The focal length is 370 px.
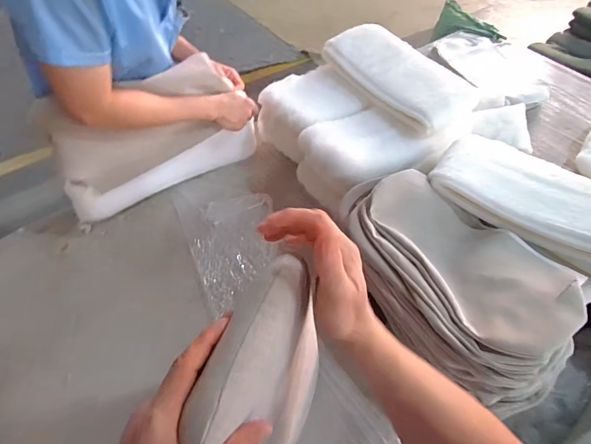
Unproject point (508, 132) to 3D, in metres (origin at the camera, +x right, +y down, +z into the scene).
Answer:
(0.650, -0.274, 1.039)

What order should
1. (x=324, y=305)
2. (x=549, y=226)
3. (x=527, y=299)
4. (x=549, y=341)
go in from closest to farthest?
(x=324, y=305) < (x=549, y=341) < (x=527, y=299) < (x=549, y=226)

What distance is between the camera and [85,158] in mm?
858

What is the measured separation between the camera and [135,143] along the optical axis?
894mm

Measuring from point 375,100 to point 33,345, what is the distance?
944 mm

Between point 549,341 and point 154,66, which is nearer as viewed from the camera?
point 549,341

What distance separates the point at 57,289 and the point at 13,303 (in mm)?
78

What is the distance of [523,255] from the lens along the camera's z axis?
0.663m

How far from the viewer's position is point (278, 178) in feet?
3.581

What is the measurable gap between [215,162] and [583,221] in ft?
3.020

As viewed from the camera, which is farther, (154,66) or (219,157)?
(219,157)

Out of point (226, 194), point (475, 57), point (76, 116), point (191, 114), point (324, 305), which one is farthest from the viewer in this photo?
point (475, 57)

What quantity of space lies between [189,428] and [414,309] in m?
0.445

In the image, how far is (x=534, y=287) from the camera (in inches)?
23.65

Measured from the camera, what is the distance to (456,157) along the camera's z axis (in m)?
0.806

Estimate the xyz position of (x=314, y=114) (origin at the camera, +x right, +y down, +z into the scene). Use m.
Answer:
(0.056, -0.282, 0.970)

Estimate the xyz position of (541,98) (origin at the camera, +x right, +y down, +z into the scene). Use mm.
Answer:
(827, -416, 1130)

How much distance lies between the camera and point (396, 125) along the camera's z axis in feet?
3.118

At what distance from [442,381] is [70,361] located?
0.711 m

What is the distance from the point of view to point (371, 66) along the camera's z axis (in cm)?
101.6

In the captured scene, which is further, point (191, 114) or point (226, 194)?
point (226, 194)

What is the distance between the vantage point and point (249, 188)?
107.0cm

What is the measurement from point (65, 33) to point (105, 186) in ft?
1.104
